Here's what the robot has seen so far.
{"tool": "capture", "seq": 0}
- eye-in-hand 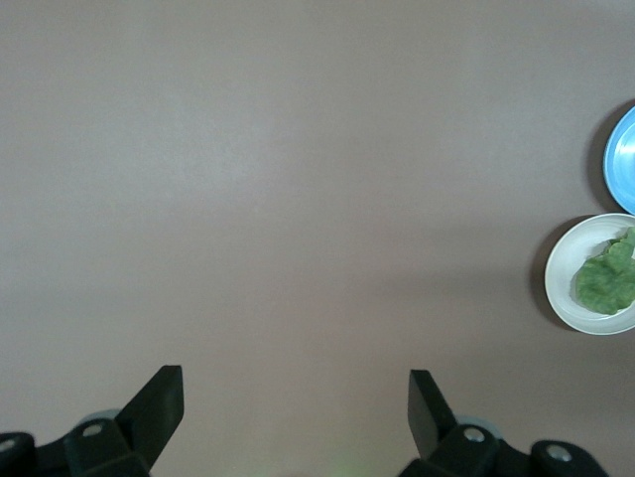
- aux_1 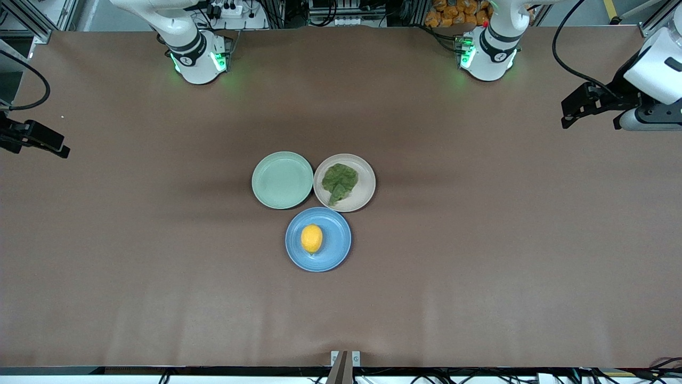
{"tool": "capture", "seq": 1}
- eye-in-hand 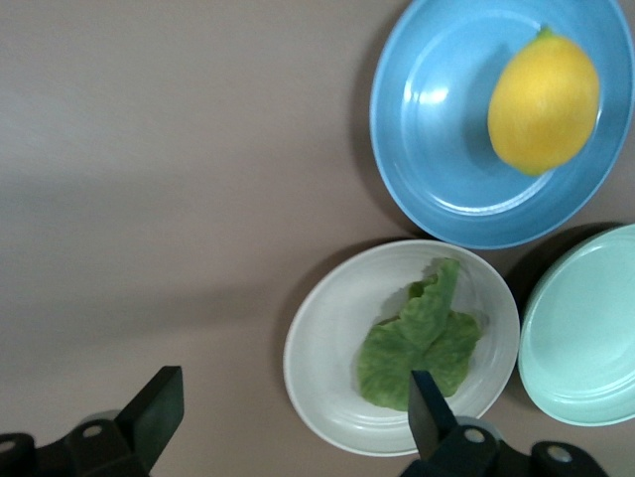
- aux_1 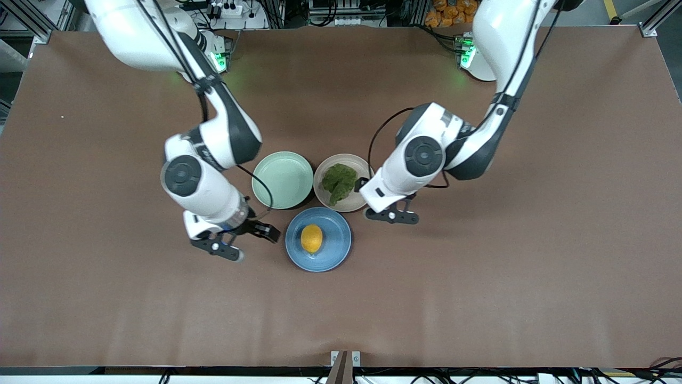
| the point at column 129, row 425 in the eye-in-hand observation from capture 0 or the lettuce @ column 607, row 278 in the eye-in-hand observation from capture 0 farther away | the lettuce @ column 607, row 278 in the eye-in-hand observation from capture 0 |
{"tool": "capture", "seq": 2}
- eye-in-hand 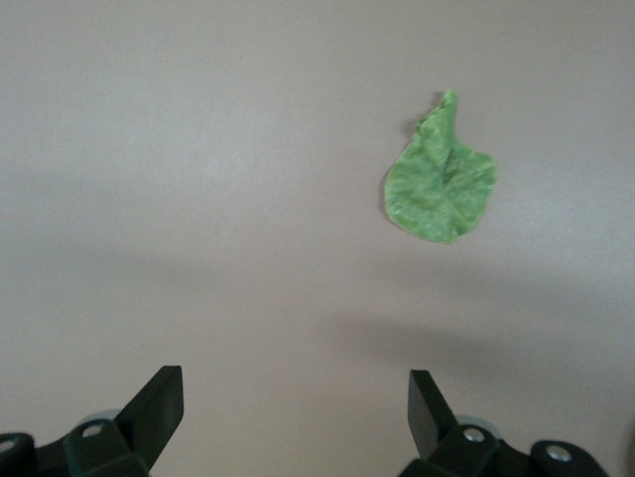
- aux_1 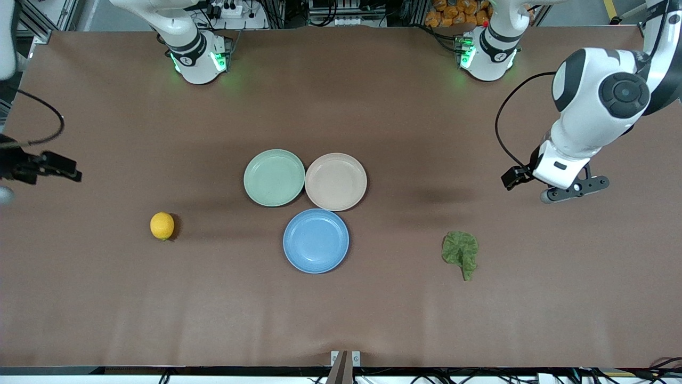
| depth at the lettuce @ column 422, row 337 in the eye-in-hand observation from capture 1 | 30.4cm |
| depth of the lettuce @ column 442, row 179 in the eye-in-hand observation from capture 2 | 38.7cm |
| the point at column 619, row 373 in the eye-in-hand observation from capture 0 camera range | 65.7cm |
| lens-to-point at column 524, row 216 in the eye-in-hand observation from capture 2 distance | 39.7cm |
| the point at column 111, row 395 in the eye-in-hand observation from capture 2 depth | 44.2cm |
